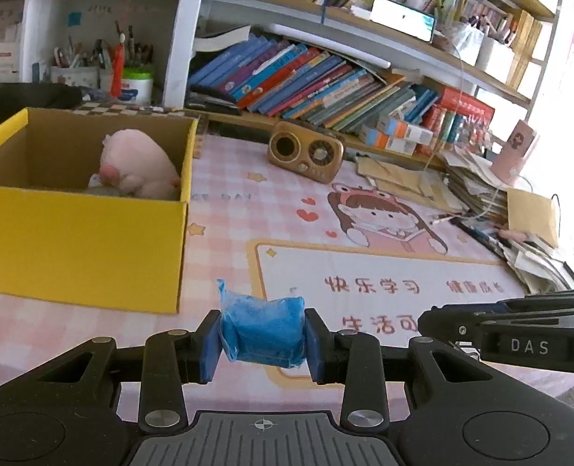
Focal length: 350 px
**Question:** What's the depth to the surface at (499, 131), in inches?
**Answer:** 36.7 in.

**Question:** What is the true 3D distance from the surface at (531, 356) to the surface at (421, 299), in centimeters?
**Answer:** 31.0 cm.

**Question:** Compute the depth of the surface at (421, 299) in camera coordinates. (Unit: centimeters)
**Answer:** 41.7 cm.

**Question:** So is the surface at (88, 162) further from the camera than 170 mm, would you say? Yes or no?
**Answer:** Yes.

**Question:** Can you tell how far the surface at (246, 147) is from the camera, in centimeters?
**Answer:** 69.2 cm.

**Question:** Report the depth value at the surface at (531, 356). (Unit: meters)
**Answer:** 0.116 m.

